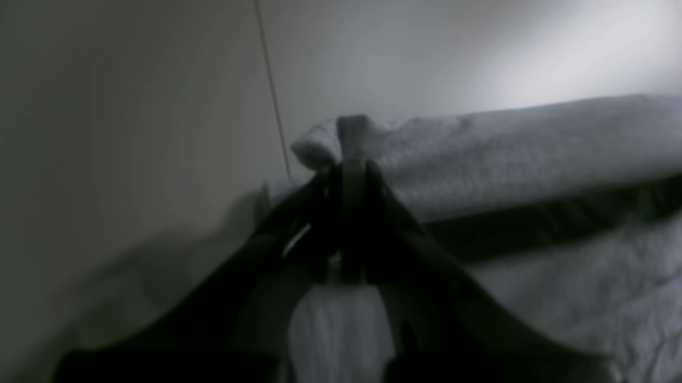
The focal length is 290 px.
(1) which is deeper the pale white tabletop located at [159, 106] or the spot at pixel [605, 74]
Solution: the spot at pixel [605, 74]
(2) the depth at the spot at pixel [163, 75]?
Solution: ~15.3 centimetres
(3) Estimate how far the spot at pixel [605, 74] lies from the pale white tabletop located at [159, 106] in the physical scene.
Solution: ~30.6 centimetres
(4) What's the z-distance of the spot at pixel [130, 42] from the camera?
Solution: ~15.3 centimetres
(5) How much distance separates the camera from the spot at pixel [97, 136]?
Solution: ~14.1 centimetres
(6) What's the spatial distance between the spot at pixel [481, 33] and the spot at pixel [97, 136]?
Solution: ~24.0 centimetres
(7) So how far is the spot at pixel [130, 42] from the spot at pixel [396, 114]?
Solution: ~15.1 centimetres
